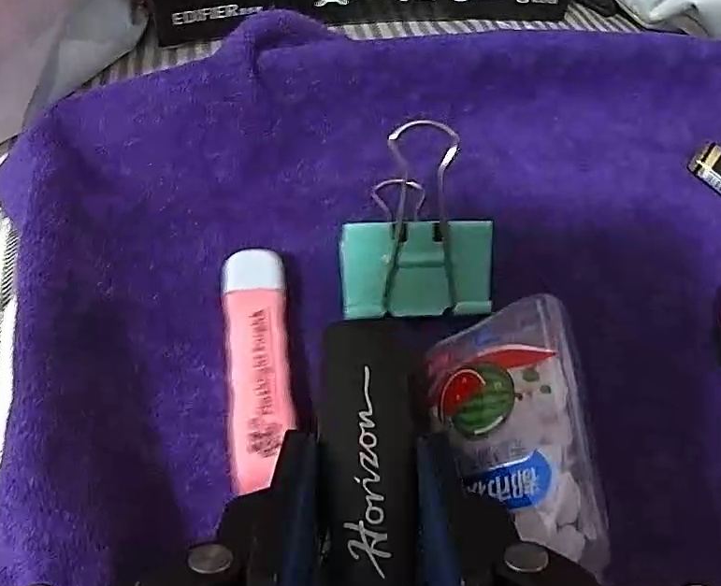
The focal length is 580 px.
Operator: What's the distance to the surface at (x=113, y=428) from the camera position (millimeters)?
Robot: That's 127 millimetres.
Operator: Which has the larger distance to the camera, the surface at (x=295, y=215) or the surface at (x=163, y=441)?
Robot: the surface at (x=295, y=215)
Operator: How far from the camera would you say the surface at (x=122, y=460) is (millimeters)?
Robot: Maybe 124 millimetres.
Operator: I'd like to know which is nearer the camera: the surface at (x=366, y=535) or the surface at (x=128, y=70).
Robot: The surface at (x=366, y=535) is closest.
